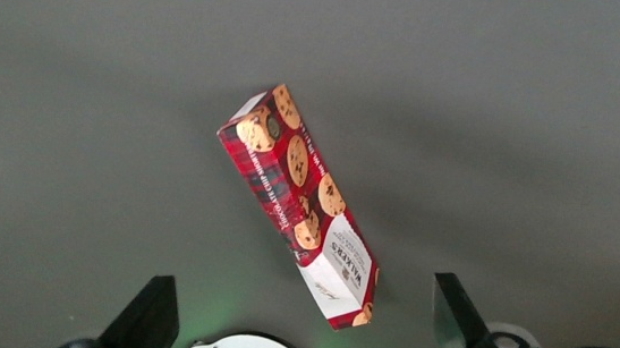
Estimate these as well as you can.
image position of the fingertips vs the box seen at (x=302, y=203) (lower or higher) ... lower
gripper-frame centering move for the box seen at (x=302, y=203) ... 2 cm left, 5 cm down
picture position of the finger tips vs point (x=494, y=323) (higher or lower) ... higher
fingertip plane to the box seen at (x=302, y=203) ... 24 cm
